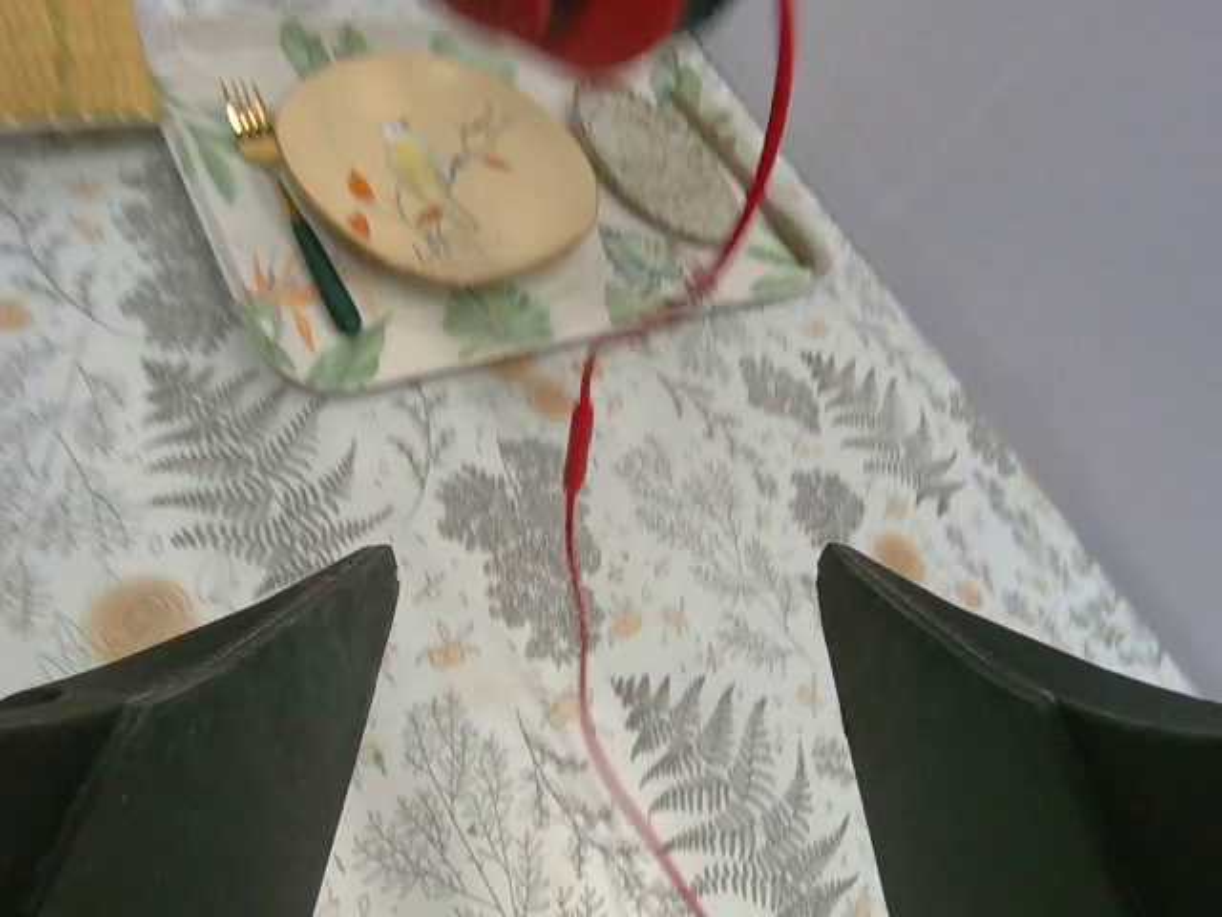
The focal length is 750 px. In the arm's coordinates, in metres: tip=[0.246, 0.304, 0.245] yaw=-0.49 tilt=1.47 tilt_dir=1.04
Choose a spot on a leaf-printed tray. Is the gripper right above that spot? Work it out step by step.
Leaf-printed tray: at (426, 329)
Where the gripper would land: (427, 783)
Gap right in the picture ~ -0.037 m
Gap up in the picture ~ 0.246 m
Picture right, in the arm's axes = (cos(yaw), sin(yaw)) = (cos(-0.49), sin(-0.49)) = (0.882, -0.471)
Picture up, in the arm's axes = (-sin(yaw), cos(yaw)) = (0.471, 0.882)
Move = gap right * picture right + gap up * picture up = -0.037 * (0.882, -0.471) + 0.246 * (0.471, 0.882) = (0.083, 0.234) m
Target = tip + move = (0.246, 0.304) + (0.083, 0.234) = (0.329, 0.538) m
Length of the move = sqrt(0.083**2 + 0.234**2) = 0.248 m
Lined up (within 0.02 m)? 0.248 >= 0.02, so no
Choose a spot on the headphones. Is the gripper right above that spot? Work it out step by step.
Headphones: at (596, 37)
Where the gripper would land: (427, 783)
Gap right in the picture ~ -0.021 m (measured parallel to the ground, though from here the point appears right of the landing spot)
Gap up in the picture ~ 0.095 m
Picture right, in the arm's axes = (cos(yaw), sin(yaw)) = (cos(-0.49), sin(-0.49)) = (0.882, -0.471)
Picture up, in the arm's axes = (-sin(yaw), cos(yaw)) = (0.471, 0.882)
Move = gap right * picture right + gap up * picture up = -0.021 * (0.882, -0.471) + 0.095 * (0.471, 0.882) = (0.026, 0.094) m
Target = tip + move = (0.246, 0.304) + (0.026, 0.094) = (0.272, 0.398) m
Length of the move = sqrt(0.026**2 + 0.094**2) = 0.098 m
Lined up (within 0.02 m)? 0.098 >= 0.02, so no
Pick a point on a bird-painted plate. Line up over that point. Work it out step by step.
Bird-painted plate: at (426, 161)
Where the gripper would land: (427, 783)
Gap right in the picture ~ -0.059 m
Gap up in the picture ~ 0.376 m
Picture right, in the arm's axes = (cos(yaw), sin(yaw)) = (cos(-0.49), sin(-0.49)) = (0.882, -0.471)
Picture up, in the arm's axes = (-sin(yaw), cos(yaw)) = (0.471, 0.882)
Move = gap right * picture right + gap up * picture up = -0.059 * (0.882, -0.471) + 0.376 * (0.471, 0.882) = (0.125, 0.359) m
Target = tip + move = (0.246, 0.304) + (0.125, 0.359) = (0.371, 0.663) m
Length of the move = sqrt(0.125**2 + 0.359**2) = 0.380 m
Lined up before the move (within 0.02 m)? 0.380 >= 0.02, so no
